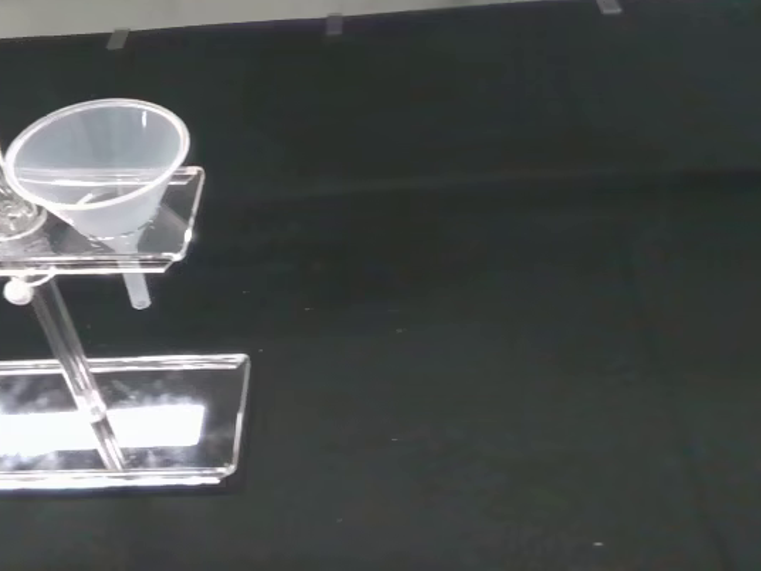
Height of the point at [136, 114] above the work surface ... 21.7 centimetres
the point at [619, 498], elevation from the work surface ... 0.0 centimetres
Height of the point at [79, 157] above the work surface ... 19.9 centimetres
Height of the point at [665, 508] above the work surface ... 0.0 centimetres
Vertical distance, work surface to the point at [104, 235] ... 18.3 centimetres
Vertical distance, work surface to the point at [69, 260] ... 17.9 centimetres
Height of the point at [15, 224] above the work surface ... 18.0 centimetres
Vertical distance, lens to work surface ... 45.8 centimetres
